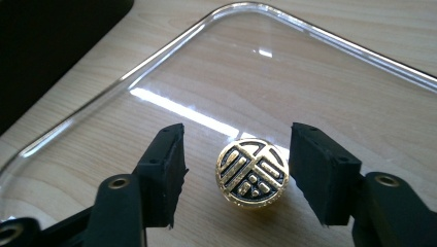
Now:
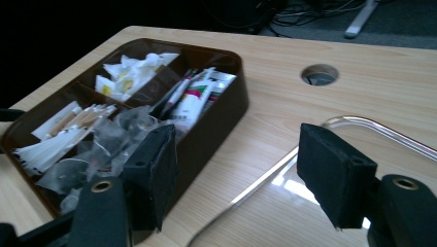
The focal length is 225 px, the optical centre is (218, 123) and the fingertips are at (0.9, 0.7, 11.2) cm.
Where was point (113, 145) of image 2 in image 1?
out of view
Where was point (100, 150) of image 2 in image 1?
out of view
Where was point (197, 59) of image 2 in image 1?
out of view
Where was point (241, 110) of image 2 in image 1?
[120, 10]
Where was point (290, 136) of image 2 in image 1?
[172, 34]
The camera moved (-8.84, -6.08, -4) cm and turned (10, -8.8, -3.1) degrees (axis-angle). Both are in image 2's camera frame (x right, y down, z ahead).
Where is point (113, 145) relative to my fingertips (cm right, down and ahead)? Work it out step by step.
Match in image 1: out of view, so can't triangulate
Depth by eye ≈ 24.3 cm
Right of the camera = (x - centre x) · depth / focal length = (113 - 218) · 24.3 / 225 = -11.3 cm
Down from the camera = (y - centre y) · depth / focal length = (145 - 123) · 24.3 / 225 = 2.4 cm
From the fingertips = (right, down, depth) - fingertips = (-11.3, 2.4, 24.3) - (0.9, 0.7, 11.2) = (-12.2, 1.7, 13.1) cm
If I closed now, would that point be between the fingertips? no
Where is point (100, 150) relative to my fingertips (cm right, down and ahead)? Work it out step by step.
Match in image 1: out of view, so can't triangulate
Depth by eye ≈ 24.1 cm
Right of the camera = (x - centre x) · depth / focal length = (100 - 218) · 24.1 / 225 = -12.6 cm
Down from the camera = (y - centre y) · depth / focal length = (150 - 123) · 24.1 / 225 = 2.9 cm
From the fingertips = (right, down, depth) - fingertips = (-12.6, 2.9, 24.1) - (0.9, 0.7, 11.2) = (-13.5, 2.2, 12.9) cm
If I closed now, would that point be between the fingertips? no
